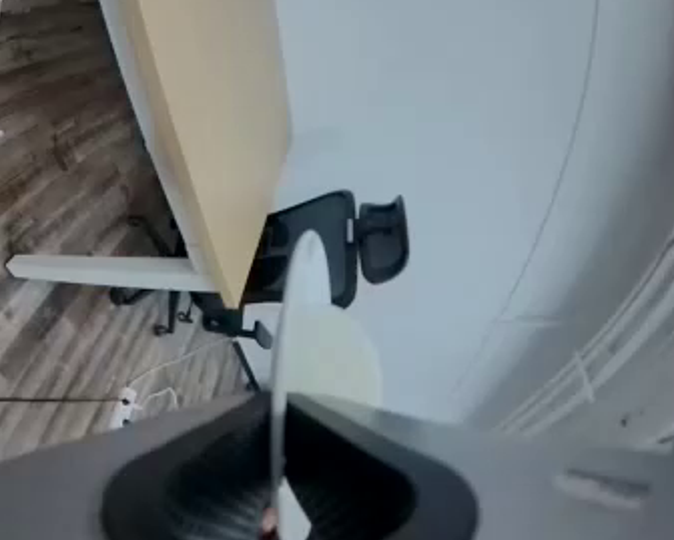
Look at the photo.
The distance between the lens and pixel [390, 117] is 1.25 m.
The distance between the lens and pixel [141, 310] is 1.28 m.
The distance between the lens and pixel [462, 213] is 1.60 m.
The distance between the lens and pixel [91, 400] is 0.93 m.
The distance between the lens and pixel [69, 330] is 0.84 m.
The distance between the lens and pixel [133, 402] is 1.18 m.
